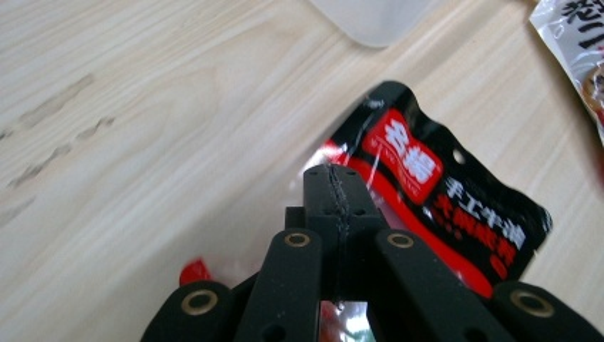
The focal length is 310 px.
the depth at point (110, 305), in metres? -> 0.131 m
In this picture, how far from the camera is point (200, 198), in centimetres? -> 14.8 cm
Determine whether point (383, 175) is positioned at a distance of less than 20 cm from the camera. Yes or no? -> yes
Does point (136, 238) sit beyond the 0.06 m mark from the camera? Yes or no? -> yes
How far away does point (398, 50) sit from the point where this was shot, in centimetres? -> 18.8 cm
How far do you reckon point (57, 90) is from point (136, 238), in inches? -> 3.5 in
